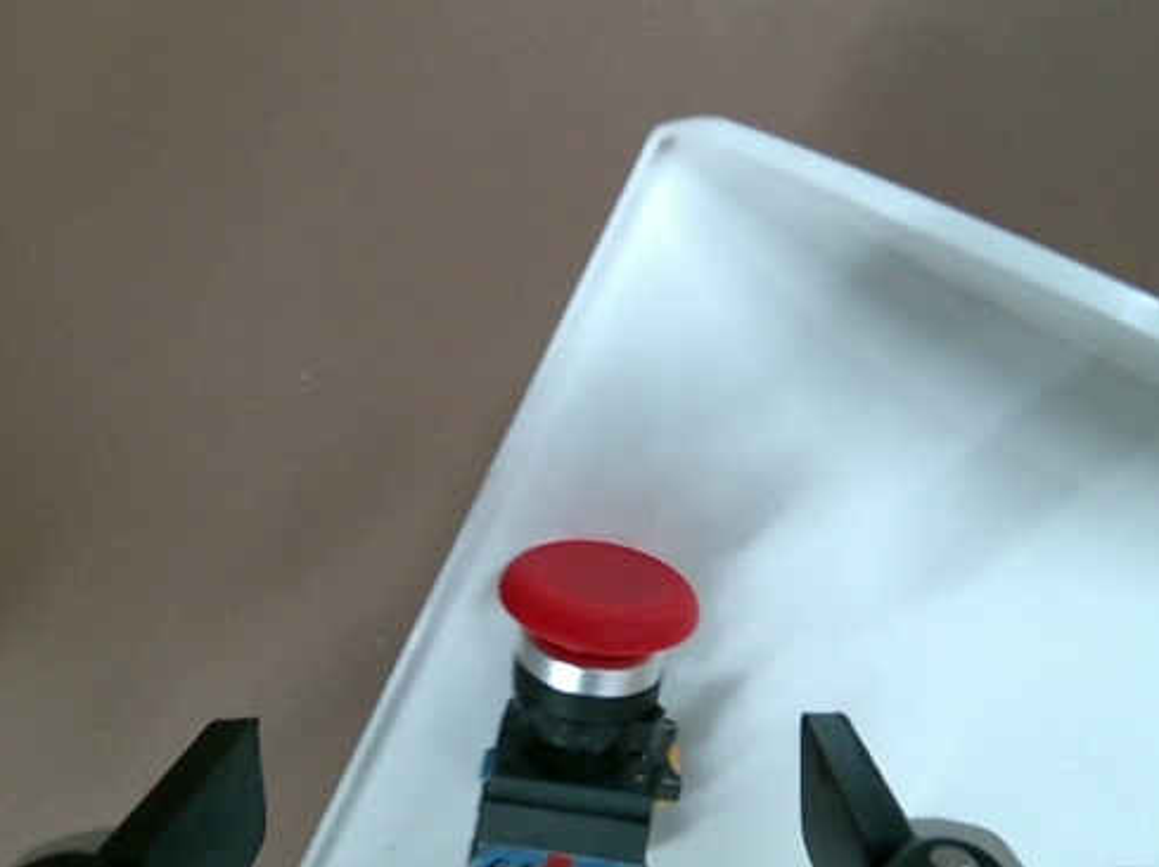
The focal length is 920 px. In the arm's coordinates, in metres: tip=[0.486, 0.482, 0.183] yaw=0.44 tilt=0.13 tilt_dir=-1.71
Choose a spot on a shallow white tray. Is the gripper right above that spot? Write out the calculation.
Shallow white tray: pixel (994, 508)
Spot straight below the gripper: (538, 695)
Error right in the image ≈ 0.091 m
Error up in the image ≈ 0.031 m
Image right, in the arm's axes = (cos(yaw), sin(yaw)) = (cos(0.44), sin(0.44)) = (0.905, 0.426)
Image up, in the arm's axes = (-sin(yaw), cos(yaw)) = (-0.426, 0.905)
Move = error right × image right + error up × image up = 0.091 × (0.905, 0.426) + 0.031 × (-0.426, 0.905) = (0.069, 0.067) m
Target = tip + move = (0.486, 0.482) + (0.069, 0.067) = (0.555, 0.549) m
Length of the move = √(0.069² + 0.067²) = 0.096 m
Lined up (within 0.02 m)? 0.096 ≥ 0.02, so no
